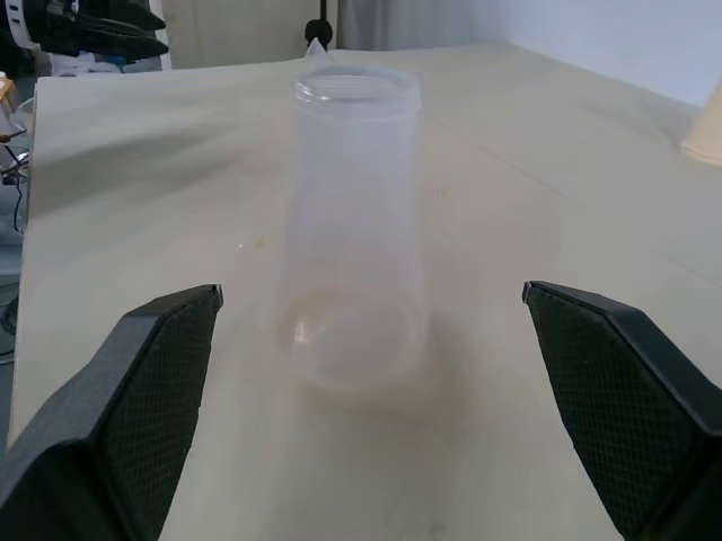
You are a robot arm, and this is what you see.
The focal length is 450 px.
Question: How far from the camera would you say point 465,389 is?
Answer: Roughly 0.20 metres.

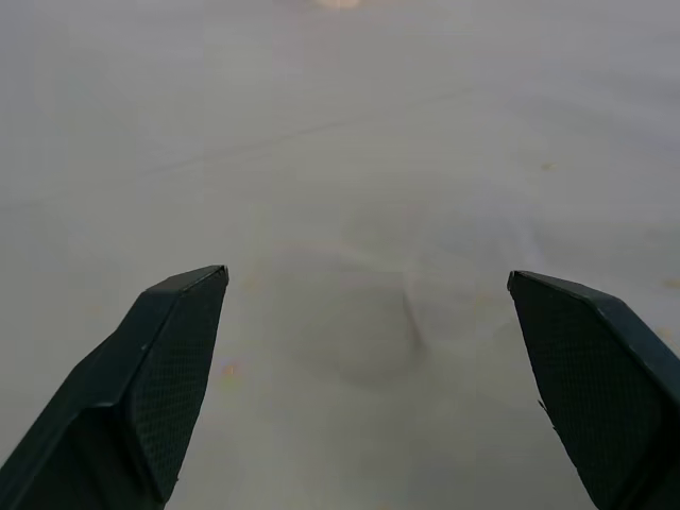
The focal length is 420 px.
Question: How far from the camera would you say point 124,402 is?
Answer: Roughly 0.06 metres.

